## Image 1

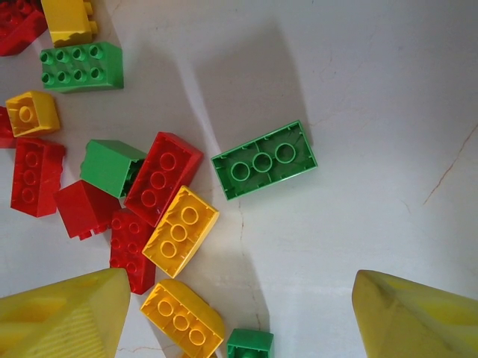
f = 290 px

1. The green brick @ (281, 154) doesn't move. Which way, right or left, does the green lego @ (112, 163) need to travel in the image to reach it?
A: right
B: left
A
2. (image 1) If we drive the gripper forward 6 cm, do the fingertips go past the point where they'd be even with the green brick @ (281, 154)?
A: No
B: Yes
A
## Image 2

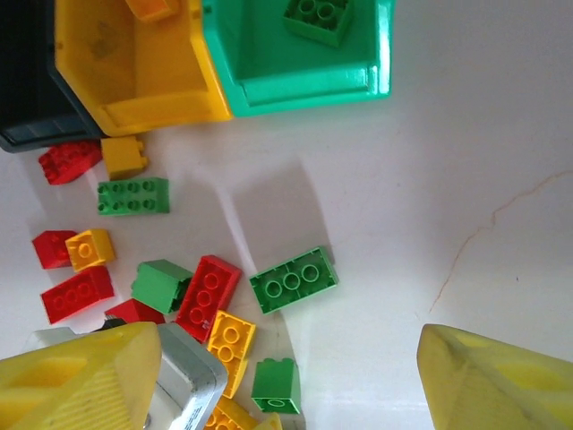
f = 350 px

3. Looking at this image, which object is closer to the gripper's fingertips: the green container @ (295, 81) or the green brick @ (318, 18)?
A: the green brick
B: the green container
B
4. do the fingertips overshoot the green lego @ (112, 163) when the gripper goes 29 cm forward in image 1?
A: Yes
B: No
A
